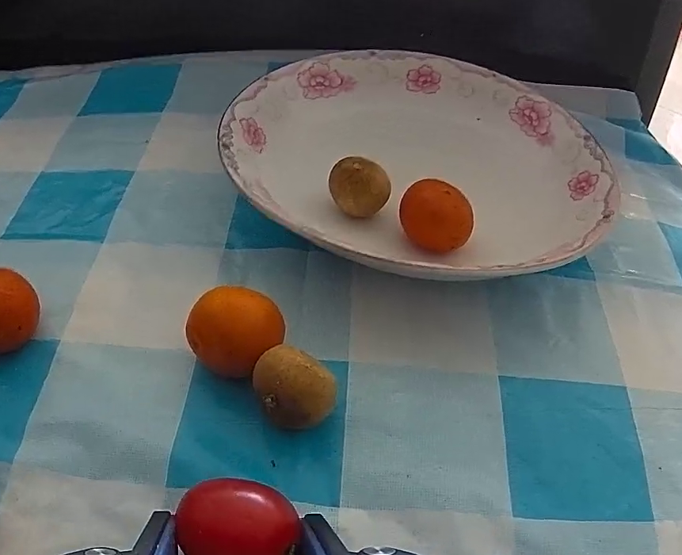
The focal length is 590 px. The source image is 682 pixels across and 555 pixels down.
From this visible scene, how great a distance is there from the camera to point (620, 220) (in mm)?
284

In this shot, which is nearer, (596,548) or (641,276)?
(596,548)

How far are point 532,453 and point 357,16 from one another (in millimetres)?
284

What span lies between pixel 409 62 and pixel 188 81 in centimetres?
13.6

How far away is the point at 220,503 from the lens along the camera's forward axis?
0.13 meters

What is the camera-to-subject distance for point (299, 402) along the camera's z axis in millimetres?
176

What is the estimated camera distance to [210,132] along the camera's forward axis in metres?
0.31

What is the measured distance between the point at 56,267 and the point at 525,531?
21.4 centimetres

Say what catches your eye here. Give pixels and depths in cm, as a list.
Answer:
- bowl (542,258): 21.5 cm

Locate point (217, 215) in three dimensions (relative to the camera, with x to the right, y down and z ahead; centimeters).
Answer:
(-5.6, -2.9, 26.6)

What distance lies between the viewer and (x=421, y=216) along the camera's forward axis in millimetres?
232

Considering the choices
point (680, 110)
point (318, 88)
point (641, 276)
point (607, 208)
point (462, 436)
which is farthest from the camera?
point (680, 110)

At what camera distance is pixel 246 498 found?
12.7 cm

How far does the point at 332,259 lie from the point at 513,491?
0.12 m

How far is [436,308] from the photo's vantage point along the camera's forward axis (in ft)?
0.76

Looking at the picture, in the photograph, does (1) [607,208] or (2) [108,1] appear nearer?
(1) [607,208]

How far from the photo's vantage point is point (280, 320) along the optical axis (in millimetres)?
196

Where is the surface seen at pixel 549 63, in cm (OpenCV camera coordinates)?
(14.0, -14.4, 35.6)
